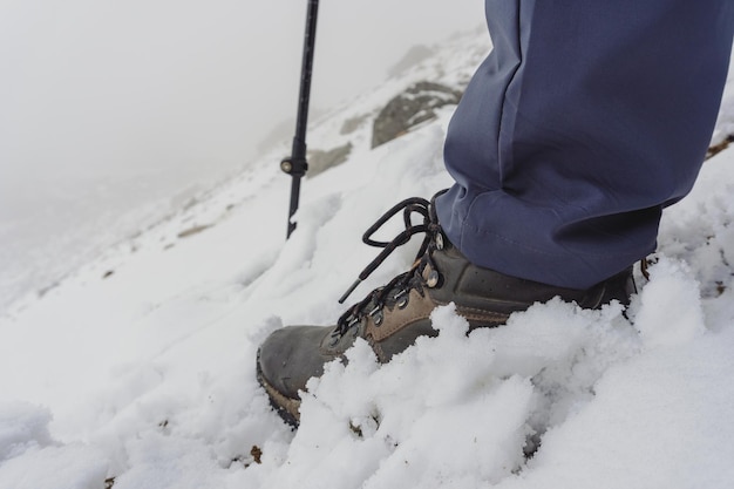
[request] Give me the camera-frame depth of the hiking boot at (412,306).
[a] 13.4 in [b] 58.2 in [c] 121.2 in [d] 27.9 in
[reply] a
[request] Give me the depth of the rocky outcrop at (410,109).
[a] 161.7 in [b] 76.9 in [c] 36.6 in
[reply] b
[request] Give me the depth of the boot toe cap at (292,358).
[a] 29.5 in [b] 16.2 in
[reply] b
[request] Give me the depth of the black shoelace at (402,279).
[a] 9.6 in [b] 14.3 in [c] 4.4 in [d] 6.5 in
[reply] b
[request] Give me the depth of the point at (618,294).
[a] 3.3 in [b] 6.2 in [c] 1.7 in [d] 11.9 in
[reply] d
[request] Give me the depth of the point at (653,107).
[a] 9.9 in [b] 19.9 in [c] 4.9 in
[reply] a
